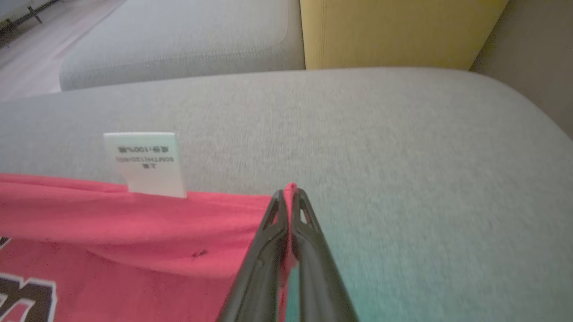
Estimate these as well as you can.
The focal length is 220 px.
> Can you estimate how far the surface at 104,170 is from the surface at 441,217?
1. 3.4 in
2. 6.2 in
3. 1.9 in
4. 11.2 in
4
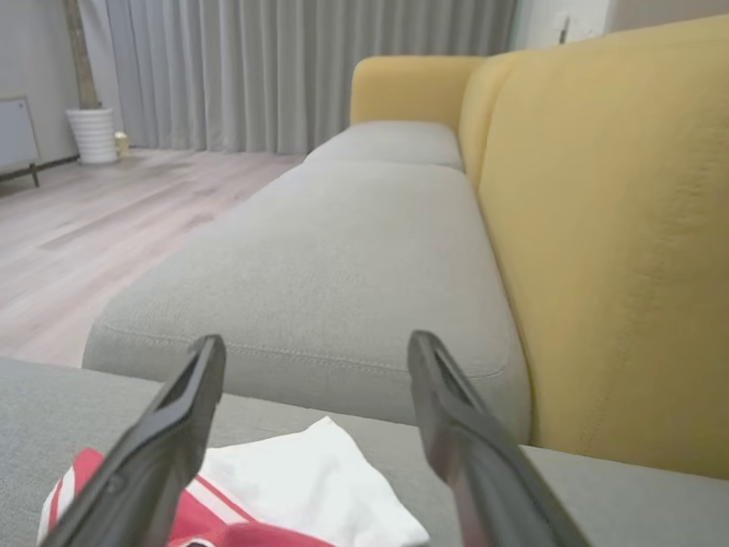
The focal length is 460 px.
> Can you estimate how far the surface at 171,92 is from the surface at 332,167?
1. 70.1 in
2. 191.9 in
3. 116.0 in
3
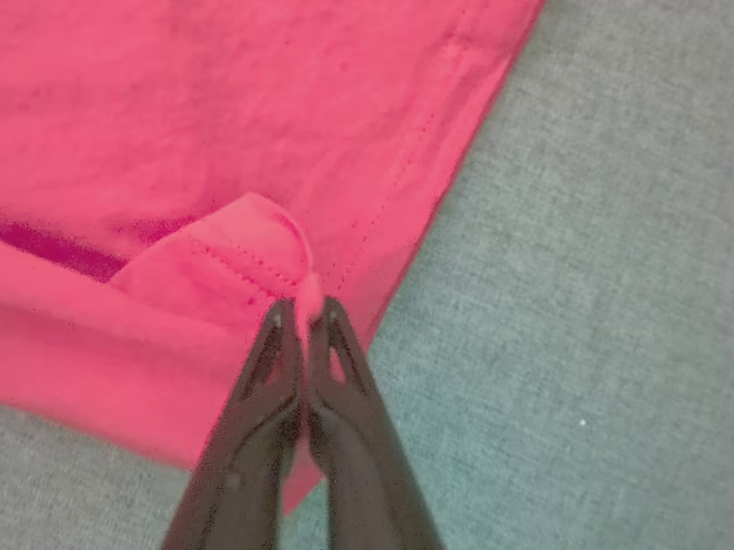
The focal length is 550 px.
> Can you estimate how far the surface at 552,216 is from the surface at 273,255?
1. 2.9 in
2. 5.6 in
1
